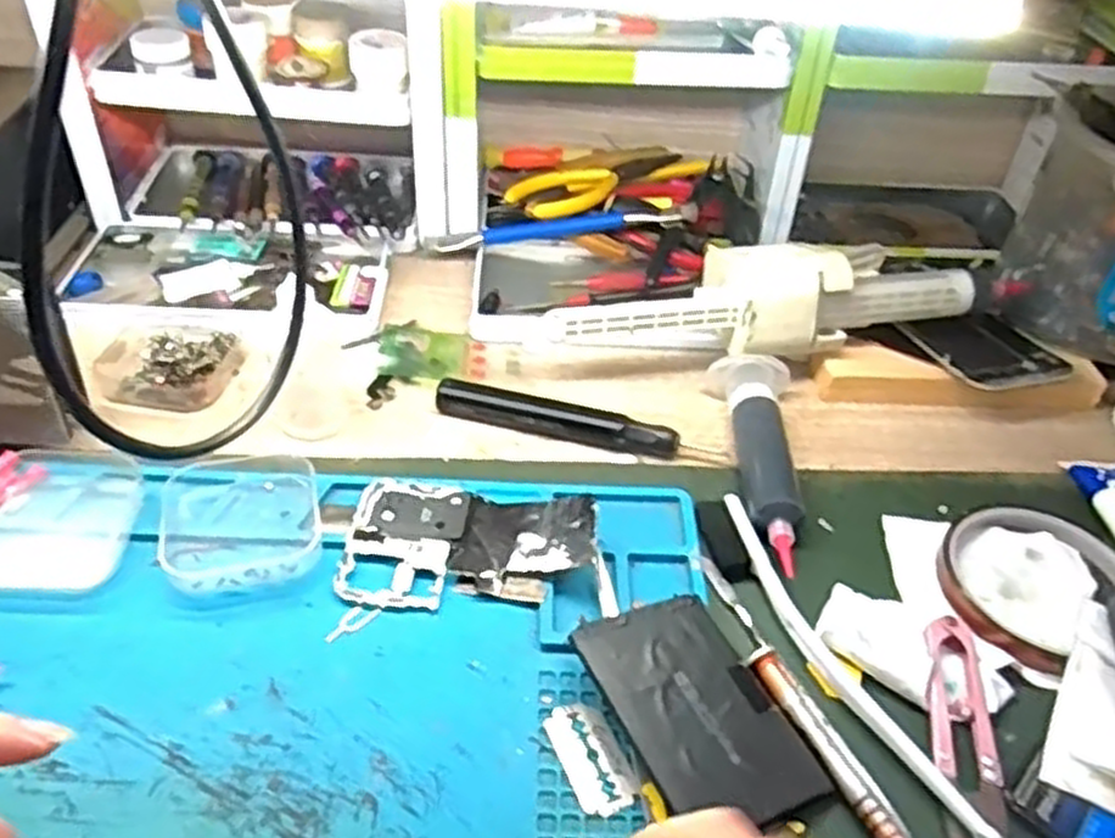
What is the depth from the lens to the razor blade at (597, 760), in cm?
32.4
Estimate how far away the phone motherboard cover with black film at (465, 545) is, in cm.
38.7
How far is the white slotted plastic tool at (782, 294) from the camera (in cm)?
49.7
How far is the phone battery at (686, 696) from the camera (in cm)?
32.8
